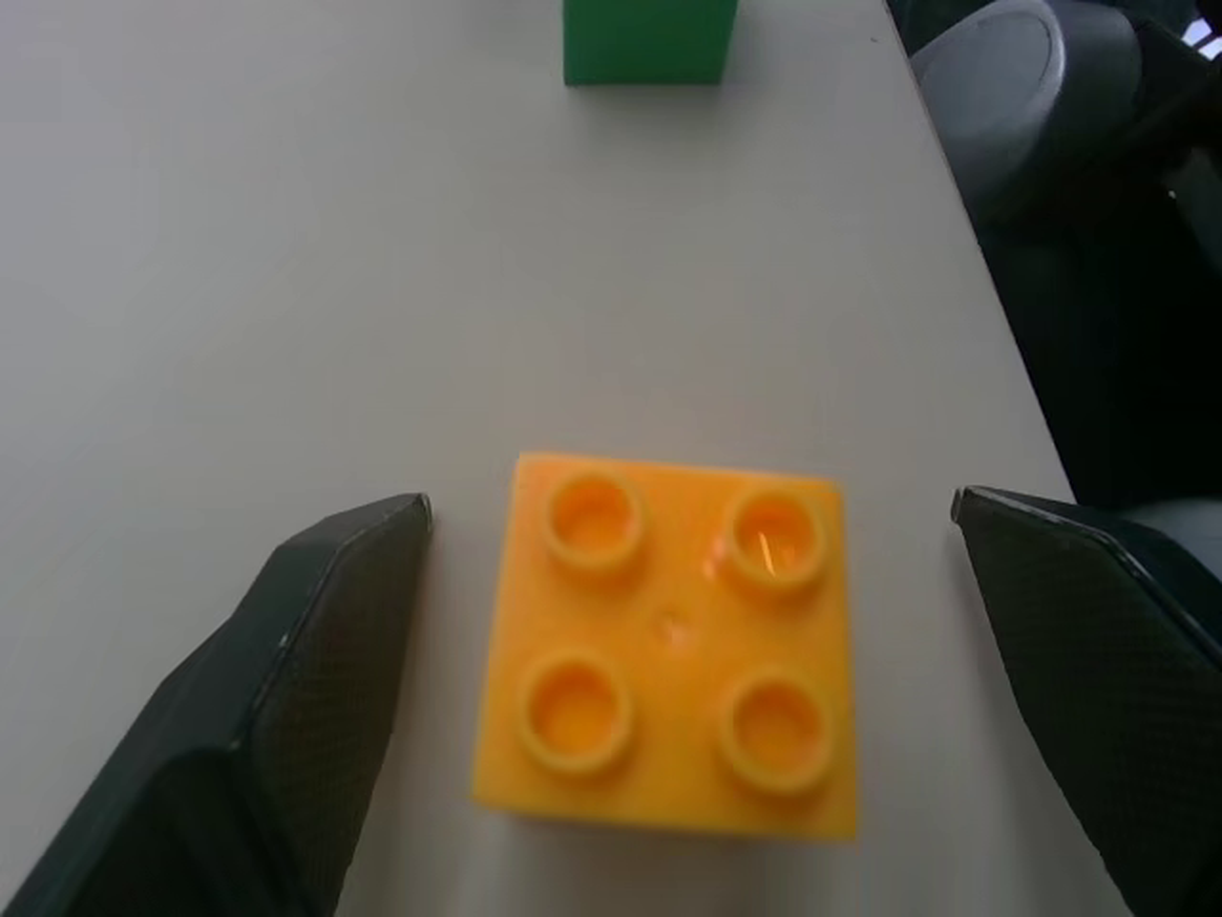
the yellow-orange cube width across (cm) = 3.4
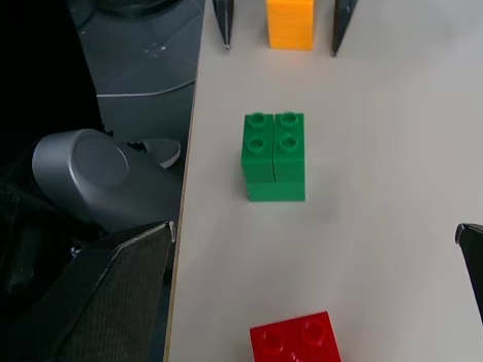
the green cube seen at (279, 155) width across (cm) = 3.0
